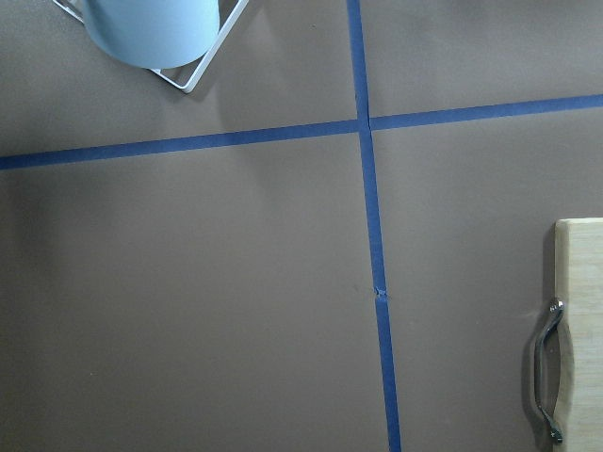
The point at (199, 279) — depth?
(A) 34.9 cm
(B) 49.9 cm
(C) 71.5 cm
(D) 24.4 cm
A
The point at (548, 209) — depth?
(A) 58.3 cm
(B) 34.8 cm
B
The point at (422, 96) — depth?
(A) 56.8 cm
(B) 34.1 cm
B
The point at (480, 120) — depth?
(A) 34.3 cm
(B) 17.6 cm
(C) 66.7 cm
A
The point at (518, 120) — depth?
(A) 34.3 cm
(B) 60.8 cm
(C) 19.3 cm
A
